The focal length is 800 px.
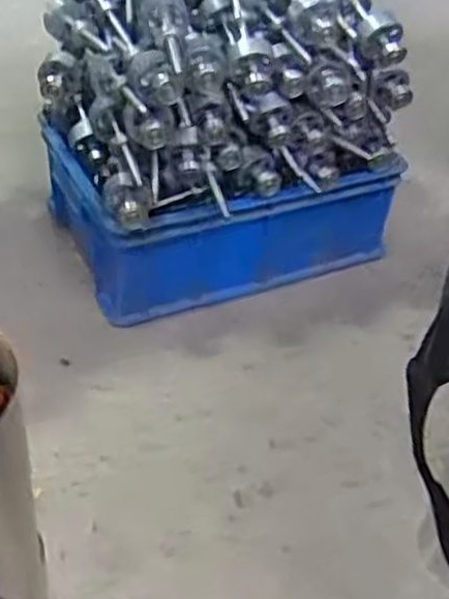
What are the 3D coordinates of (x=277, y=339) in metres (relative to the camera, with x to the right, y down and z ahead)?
(0.063, 0.047, 0.955)

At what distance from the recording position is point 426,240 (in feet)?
3.771

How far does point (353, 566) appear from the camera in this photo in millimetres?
748

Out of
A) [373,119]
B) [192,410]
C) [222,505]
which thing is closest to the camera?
[222,505]

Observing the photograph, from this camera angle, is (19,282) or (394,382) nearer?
(394,382)

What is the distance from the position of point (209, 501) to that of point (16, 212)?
51.4cm

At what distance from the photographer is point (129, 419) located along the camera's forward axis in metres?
0.846

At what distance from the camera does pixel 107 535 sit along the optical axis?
0.740 m

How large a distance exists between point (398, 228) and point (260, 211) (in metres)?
0.324

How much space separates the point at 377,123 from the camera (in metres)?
0.965

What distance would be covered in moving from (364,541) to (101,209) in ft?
1.417

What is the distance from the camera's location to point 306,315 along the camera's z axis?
0.989m

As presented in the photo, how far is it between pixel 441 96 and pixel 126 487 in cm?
102.1

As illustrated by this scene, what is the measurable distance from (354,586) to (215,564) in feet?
0.404

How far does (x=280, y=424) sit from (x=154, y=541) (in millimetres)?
190

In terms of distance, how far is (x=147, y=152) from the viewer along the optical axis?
0.876 m

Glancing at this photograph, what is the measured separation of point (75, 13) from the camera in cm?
94.0

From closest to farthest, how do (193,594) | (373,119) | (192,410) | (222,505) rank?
(193,594)
(222,505)
(192,410)
(373,119)

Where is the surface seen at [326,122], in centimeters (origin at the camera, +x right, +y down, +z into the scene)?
(12.0, -20.8, 92.2)

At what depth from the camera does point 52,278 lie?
1023 millimetres

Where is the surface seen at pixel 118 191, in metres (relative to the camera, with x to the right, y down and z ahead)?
(-0.112, -0.113, 0.829)

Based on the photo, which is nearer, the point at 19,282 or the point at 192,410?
the point at 192,410
